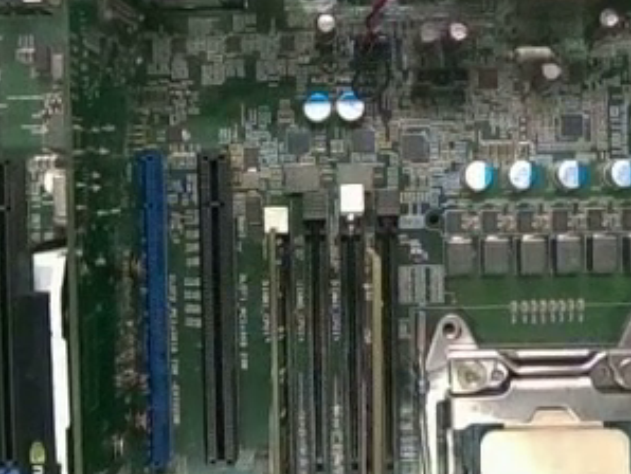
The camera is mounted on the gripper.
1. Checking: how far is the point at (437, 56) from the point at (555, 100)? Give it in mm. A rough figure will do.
37
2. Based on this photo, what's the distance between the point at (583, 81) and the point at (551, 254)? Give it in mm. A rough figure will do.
51
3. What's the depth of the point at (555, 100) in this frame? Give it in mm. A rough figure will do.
242
